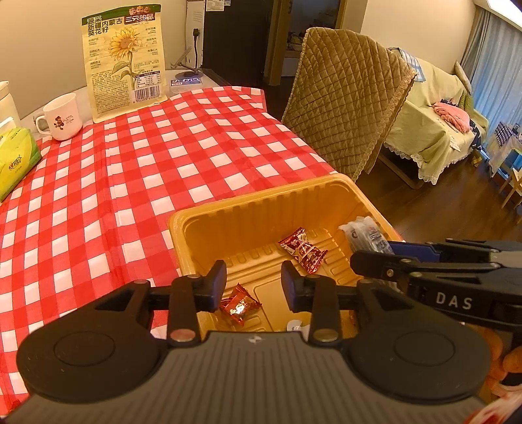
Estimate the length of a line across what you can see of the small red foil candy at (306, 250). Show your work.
True span ≈ 4.9 cm
Opposite edges: (290, 234), (320, 264)
Apparent span = √((320 − 290)² + (264 − 234)²) = 42 px
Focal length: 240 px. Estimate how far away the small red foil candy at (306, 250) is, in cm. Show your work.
Distance from the camera = focal length × true span / apparent span = 240 × 4.9 / 42 = 28.0 cm
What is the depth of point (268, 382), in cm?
4.4
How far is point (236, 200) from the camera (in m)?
0.243
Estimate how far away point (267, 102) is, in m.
2.345
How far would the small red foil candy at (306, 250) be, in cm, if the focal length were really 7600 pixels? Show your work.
Distance from the camera = focal length × true span / apparent span = 7600 × 4.9 / 42 = 886.7 cm
